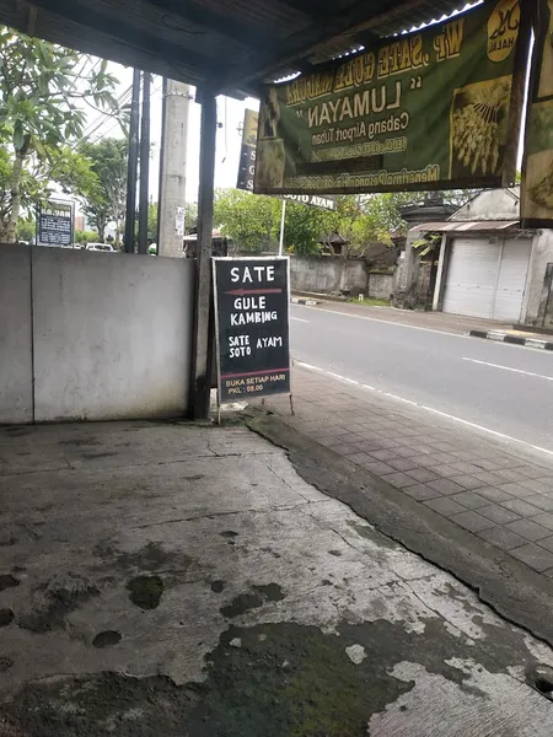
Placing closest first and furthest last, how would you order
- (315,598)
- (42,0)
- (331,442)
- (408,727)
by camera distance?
(408,727) → (315,598) → (42,0) → (331,442)

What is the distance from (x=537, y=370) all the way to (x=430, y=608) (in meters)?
8.56

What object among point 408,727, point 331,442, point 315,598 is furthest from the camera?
point 331,442

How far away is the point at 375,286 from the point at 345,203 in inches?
200

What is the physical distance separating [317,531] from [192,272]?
3.00m

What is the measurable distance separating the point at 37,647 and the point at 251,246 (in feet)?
93.3

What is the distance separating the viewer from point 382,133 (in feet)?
13.0

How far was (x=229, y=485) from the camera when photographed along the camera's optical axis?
12.7 feet

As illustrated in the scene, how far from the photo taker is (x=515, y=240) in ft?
61.3

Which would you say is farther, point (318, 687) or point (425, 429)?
point (425, 429)

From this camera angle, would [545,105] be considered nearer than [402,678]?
No

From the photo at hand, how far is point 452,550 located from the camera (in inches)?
127

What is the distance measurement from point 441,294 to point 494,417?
53.1ft

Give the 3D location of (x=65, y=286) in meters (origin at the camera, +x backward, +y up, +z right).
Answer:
(-4.72, 0.73, -1.87)

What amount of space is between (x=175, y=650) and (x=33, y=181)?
982cm

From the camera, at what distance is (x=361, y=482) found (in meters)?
4.19

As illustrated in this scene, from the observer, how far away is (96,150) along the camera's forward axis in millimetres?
37375

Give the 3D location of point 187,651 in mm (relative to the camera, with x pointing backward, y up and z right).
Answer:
(-2215, -1179, -371)

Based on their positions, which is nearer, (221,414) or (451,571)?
(451,571)

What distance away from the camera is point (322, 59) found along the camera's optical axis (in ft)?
15.0

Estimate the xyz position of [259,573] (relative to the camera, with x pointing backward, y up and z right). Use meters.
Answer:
(-2.82, -1.08, -0.09)

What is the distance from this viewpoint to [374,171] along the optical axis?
405 centimetres

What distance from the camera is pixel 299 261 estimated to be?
97.1ft
